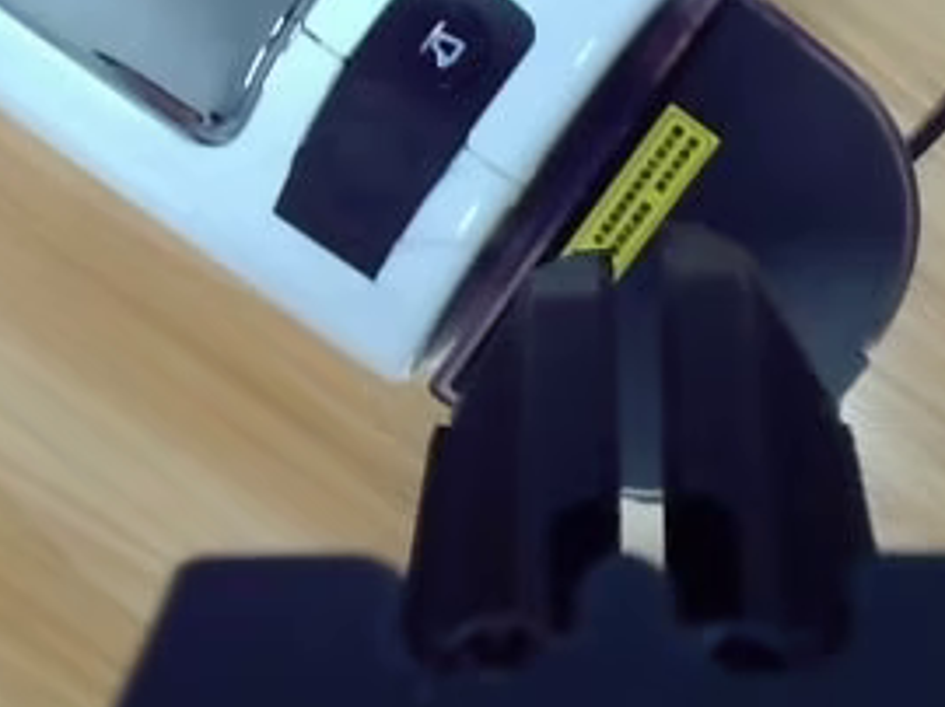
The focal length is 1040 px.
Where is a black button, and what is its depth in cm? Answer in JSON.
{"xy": [400, 113], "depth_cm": 15.6}
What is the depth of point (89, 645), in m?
0.41
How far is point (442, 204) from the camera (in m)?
0.16
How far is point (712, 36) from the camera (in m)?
0.20
